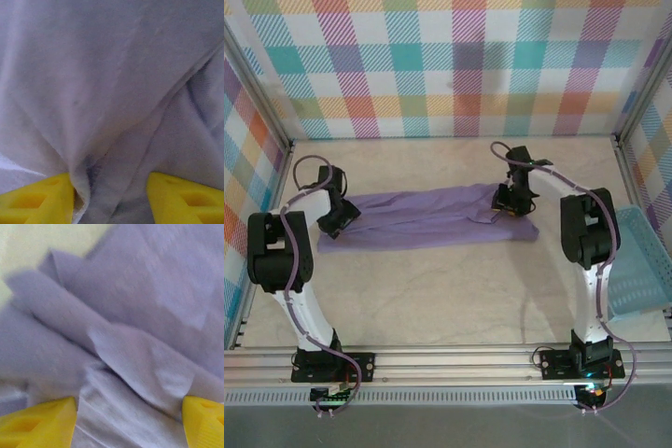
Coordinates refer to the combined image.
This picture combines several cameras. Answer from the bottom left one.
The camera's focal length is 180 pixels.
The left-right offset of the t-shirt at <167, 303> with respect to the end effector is 2.0 centimeters to the right.
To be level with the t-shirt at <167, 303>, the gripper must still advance 2.5 centimeters.
